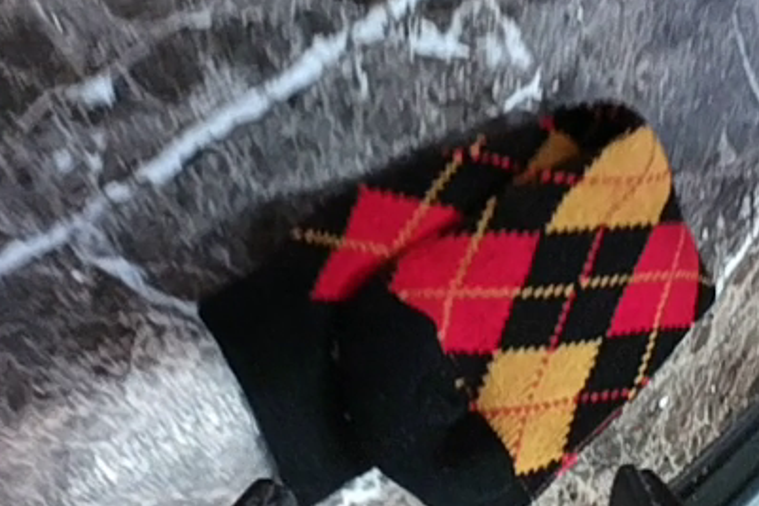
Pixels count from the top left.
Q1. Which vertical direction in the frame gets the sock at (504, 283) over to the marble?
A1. up

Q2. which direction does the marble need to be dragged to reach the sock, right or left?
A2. right

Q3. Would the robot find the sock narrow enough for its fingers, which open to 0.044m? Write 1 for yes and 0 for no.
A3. 0

